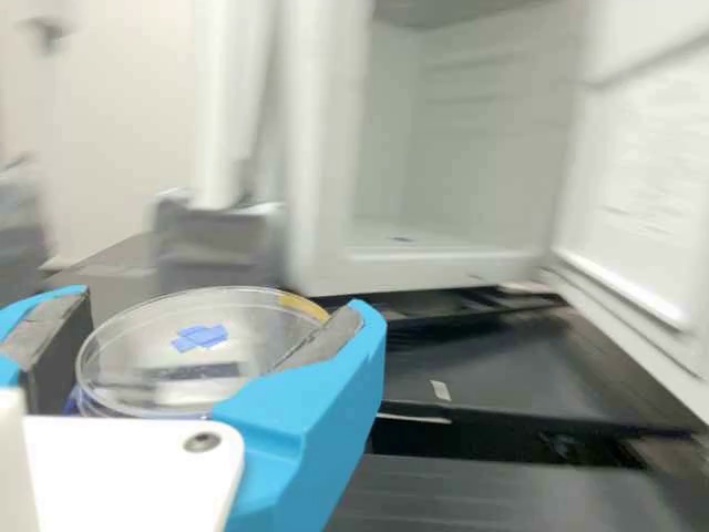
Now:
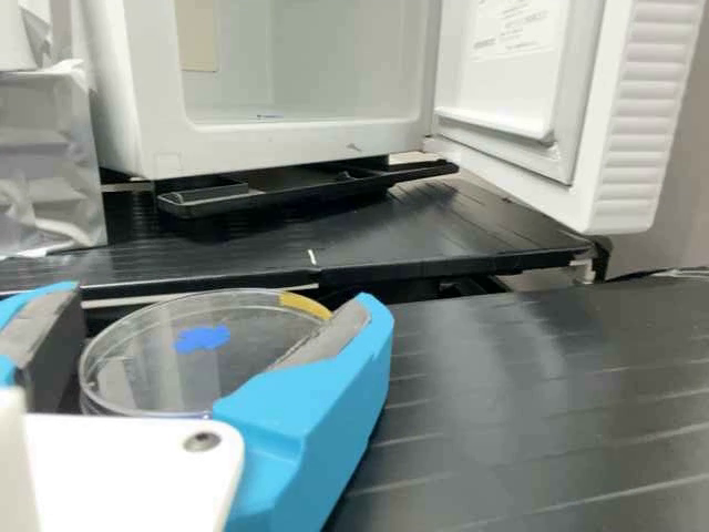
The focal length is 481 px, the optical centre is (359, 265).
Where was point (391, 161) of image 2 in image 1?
[507, 287]
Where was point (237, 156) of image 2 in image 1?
[377, 281]
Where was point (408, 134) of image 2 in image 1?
[525, 267]
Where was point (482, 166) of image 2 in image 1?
[607, 323]
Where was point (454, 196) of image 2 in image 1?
[570, 335]
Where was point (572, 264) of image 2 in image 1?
[697, 440]
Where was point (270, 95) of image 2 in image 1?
[396, 207]
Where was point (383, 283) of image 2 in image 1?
[504, 429]
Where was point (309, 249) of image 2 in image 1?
[432, 380]
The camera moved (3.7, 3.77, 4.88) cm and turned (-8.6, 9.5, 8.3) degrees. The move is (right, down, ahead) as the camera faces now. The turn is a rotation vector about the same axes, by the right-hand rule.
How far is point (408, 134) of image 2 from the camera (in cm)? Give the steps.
In image 1: (525, 267)
Lens distortion: small
Corrected for the turn = (525, 267) rotated by (8.6, -9.5, -8.3) degrees = (435, 178)
Shift in y = 178 - 134 = 44 px
Pixels from centre = 178 - 265 = -87 px
Depth = (focal length * move down - pixels from centre * move ahead) / shift = (481 * 3.77 - (-87) * 4.88) / 44 = (1813.37 - (-424.56)) / 44 = 2237.93 / 44 = 50.9 cm
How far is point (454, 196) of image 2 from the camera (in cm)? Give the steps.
In image 1: (570, 335)
Lens distortion: small
Corrected for the turn = (570, 335) rotated by (8.6, -9.5, -8.3) degrees = (482, 237)
Shift in y = 237 - 196 = 41 px
Pixels from centre = 237 - 265 = -28 px
Depth = (focal length * move down - pixels from centre * move ahead) / shift = (481 * 3.77 - (-28) * 4.88) / 41 = (1813.37 - (-136.64)) / 41 = 1950.01 / 41 = 47.6 cm
